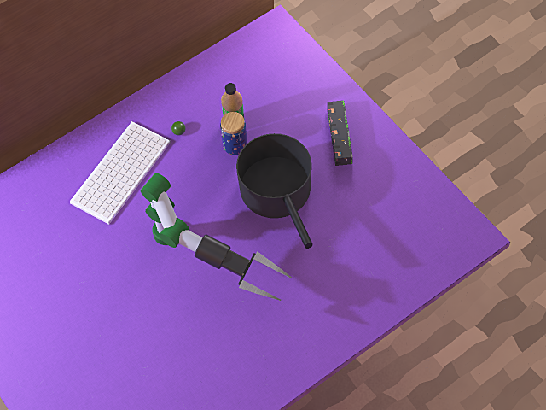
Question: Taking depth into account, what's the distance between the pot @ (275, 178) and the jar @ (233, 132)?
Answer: Approx. 0.18m

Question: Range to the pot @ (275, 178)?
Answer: Approx. 3.04m

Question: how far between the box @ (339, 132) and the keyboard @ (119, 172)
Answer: Approx. 0.62m

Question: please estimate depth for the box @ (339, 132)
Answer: Approx. 3.07m

